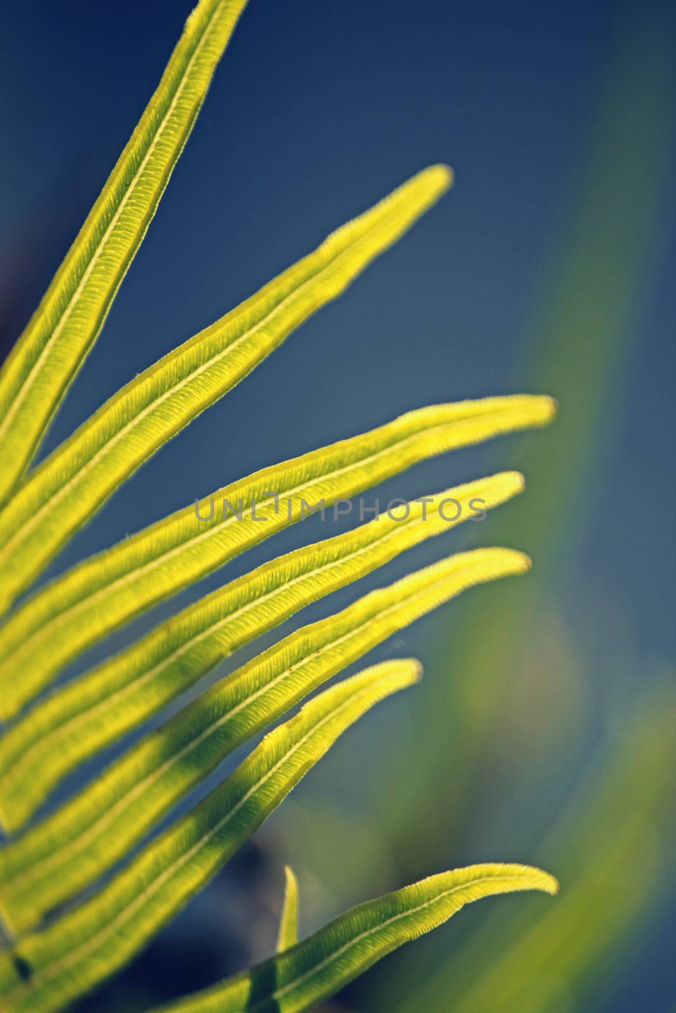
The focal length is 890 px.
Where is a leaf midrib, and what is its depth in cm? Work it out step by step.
Position in the image: (206, 734)
Edges: (11, 884), (481, 559)
Apparent size = sqrt((481 - 11)^2 + (884 - 559)^2) = 571 px
Physical size ≈ 4.4 cm
Distance = focal length * physical size / apparent size = 890 * 4.4 / 571 = 6.9 cm
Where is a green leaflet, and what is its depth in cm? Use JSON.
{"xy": [289, 913], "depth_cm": 9.3}
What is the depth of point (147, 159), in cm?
7.9
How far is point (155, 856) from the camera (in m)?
0.071
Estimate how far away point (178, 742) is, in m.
0.071
